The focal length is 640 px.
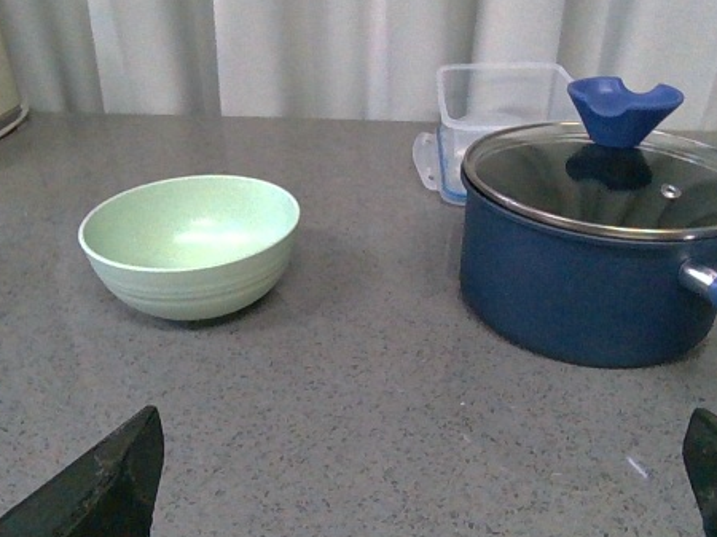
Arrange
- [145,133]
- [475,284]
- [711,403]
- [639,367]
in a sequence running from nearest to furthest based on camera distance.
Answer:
[711,403] → [639,367] → [475,284] → [145,133]

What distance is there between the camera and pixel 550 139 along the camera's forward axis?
0.42m

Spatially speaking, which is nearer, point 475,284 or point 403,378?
point 403,378

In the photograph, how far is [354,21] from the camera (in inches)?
28.69

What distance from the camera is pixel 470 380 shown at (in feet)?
1.14

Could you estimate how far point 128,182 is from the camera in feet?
1.97

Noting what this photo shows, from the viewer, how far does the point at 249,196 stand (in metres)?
0.45

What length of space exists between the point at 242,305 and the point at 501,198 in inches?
6.36

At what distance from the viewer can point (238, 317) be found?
39.9 centimetres

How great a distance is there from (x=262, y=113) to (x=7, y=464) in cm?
56.9

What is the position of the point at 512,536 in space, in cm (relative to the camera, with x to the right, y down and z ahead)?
(6.4, 11.1, 26.0)

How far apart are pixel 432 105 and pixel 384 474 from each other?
54.9cm

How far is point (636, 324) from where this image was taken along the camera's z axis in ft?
1.09

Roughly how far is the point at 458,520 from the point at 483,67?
1.825 feet

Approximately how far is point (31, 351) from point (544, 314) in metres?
0.30

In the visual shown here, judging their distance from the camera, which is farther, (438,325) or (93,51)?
(93,51)

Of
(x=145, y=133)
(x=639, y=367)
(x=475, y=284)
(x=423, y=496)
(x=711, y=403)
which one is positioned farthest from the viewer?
(x=145, y=133)

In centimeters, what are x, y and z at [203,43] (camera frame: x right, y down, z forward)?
(-18.8, -27.2, 77.1)

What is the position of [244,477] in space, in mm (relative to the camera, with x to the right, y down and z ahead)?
(-52, 96, 288)

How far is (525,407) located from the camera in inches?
12.94

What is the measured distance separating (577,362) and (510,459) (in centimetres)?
8.8

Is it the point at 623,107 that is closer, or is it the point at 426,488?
the point at 426,488

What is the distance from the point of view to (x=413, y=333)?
0.39m
